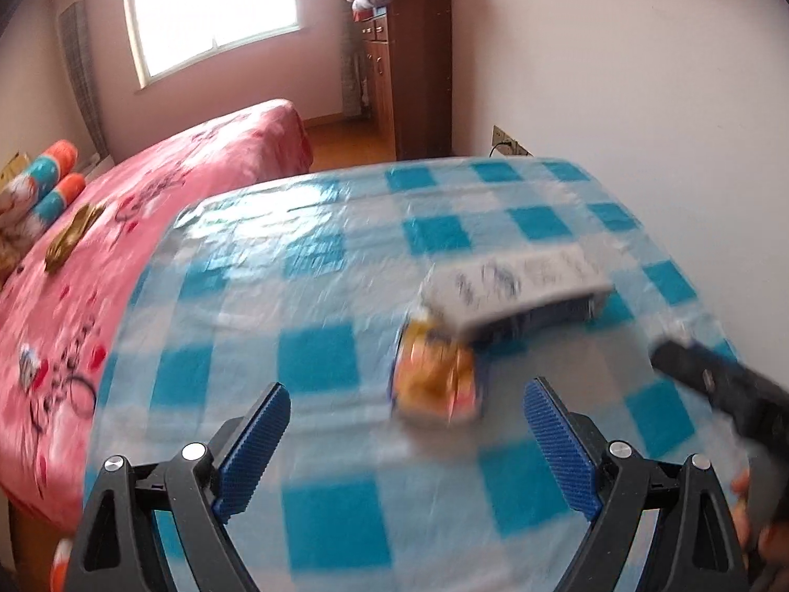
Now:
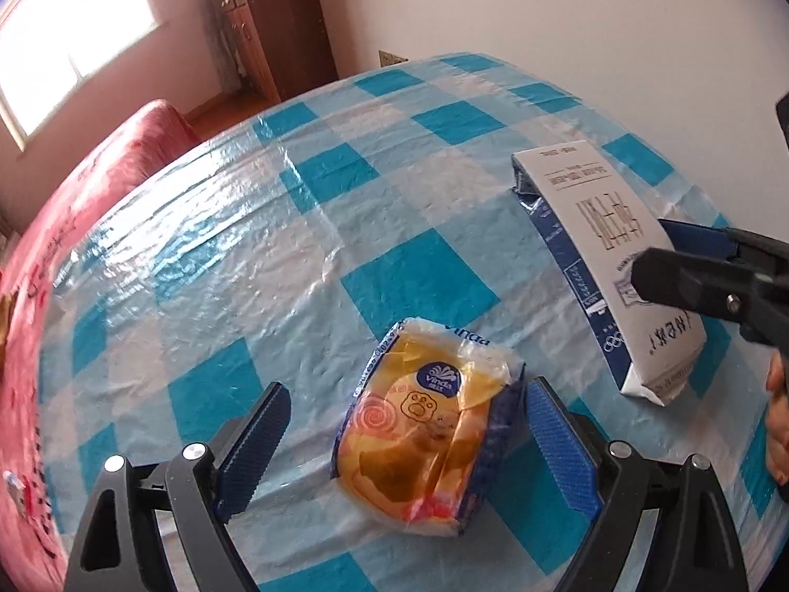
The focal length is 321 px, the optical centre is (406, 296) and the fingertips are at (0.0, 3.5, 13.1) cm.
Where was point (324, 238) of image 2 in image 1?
[425, 276]
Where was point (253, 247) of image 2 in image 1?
[372, 267]
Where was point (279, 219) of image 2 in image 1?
[396, 253]
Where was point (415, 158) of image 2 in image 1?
[501, 242]
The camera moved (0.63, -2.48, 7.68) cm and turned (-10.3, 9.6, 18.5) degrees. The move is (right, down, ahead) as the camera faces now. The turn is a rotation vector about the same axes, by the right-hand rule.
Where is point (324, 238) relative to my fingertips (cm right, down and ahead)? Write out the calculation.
Same point in image 1: (425, 276)
Lens distortion: too large to triangulate
Depth ≈ 17.3 cm
Right of the camera ≈ -4.6 cm
Down from the camera ≈ -3.3 cm
From the fingertips = (right, down, depth) - fingertips = (-4.6, -3.3, 17.3) - (0.0, 3.5, 13.1) = (-4.6, -6.8, 4.2) cm
If I closed now, would that point be between the fingertips? no
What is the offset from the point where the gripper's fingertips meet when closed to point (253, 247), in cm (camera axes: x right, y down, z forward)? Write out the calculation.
Same point in image 1: (372, 267)
Lens distortion: too large to triangulate
Depth ≈ 17.5 cm
Right of the camera ≈ -9.1 cm
Down from the camera ≈ -2.9 cm
From the fingertips = (right, down, depth) - fingertips = (-9.1, -2.9, 17.5) - (0.0, 3.5, 13.1) = (-9.1, -6.4, 4.4) cm
If I closed now, would that point be between the fingertips? no
